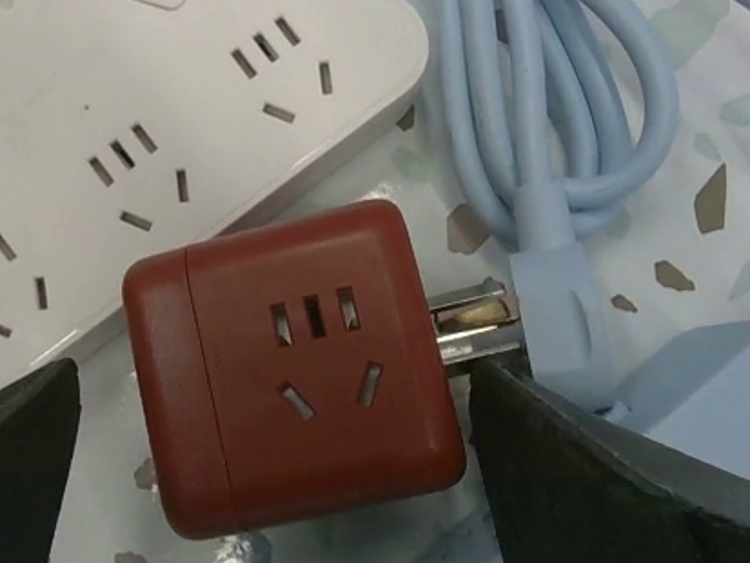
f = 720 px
### How far must the arm move sideways so the gripper is aligned with the red cube plug (centimeters)?
Right: 0.4 centimetres.

